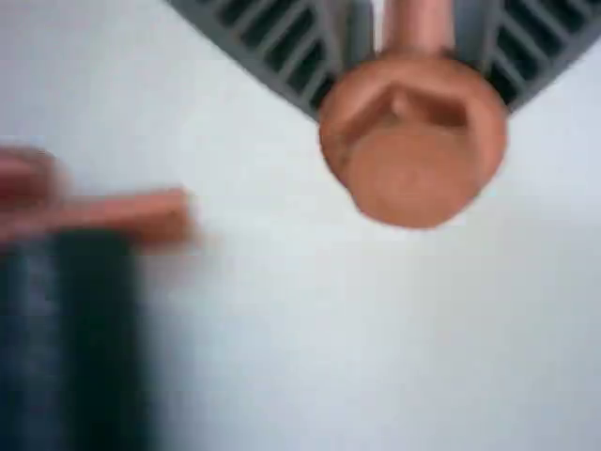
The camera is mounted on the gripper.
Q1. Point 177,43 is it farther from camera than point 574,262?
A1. no

